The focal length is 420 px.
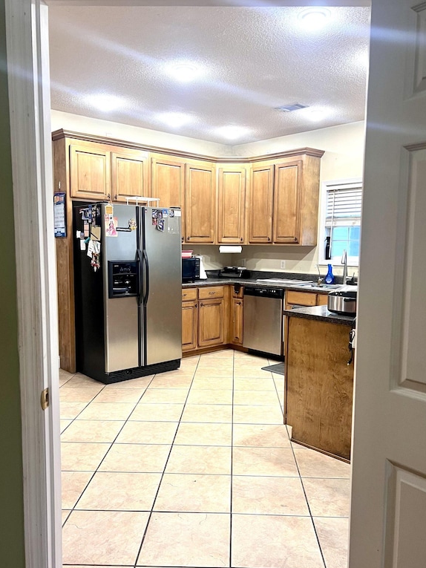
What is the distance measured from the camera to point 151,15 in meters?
2.61

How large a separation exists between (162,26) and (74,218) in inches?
86.3

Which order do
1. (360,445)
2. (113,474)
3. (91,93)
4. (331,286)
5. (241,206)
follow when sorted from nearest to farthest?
1. (360,445)
2. (113,474)
3. (91,93)
4. (331,286)
5. (241,206)

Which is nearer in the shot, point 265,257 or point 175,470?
point 175,470

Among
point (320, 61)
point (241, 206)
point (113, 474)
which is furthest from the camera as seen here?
point (241, 206)

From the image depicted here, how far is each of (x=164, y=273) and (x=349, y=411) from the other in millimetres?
2514

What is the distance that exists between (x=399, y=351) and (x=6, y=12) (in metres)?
1.37

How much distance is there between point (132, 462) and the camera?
268 cm

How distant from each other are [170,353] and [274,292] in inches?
55.7

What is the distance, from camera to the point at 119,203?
15.3 feet

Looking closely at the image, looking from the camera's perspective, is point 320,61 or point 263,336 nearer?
point 320,61

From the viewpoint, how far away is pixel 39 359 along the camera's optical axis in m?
1.24

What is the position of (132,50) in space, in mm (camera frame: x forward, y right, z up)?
(3098, -579, 1677)

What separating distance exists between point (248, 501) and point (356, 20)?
2.87 m

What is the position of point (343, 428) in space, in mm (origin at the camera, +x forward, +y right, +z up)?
(2694, 840, -924)

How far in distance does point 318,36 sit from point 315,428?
103 inches

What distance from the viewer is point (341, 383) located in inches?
106

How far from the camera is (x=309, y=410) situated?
2885mm

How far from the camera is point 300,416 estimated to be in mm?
2937

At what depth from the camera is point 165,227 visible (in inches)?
178

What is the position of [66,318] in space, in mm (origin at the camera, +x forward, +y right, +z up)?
(4496, -1547, -362)

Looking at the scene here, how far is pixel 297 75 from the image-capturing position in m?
3.49
